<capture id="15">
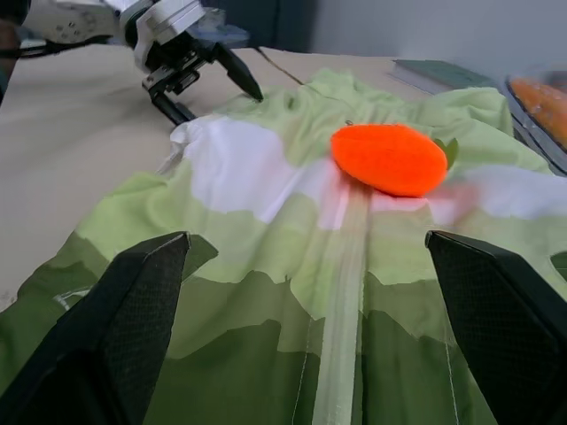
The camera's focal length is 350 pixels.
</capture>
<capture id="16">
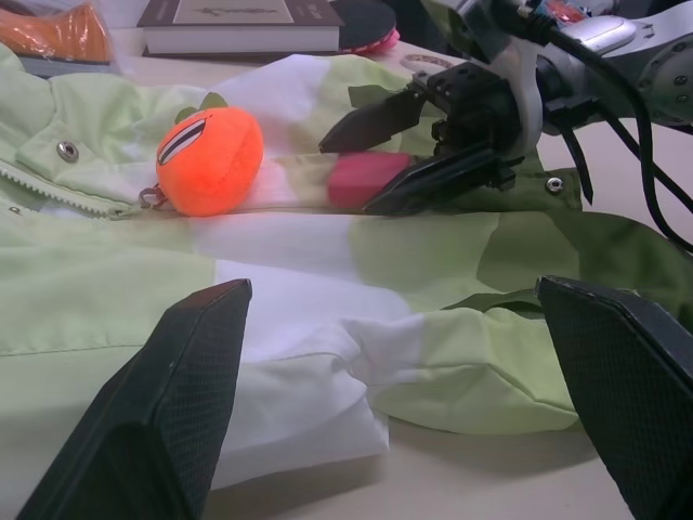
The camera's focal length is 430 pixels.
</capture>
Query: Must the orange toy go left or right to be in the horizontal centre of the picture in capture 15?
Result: left
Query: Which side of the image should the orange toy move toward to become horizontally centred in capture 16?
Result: right
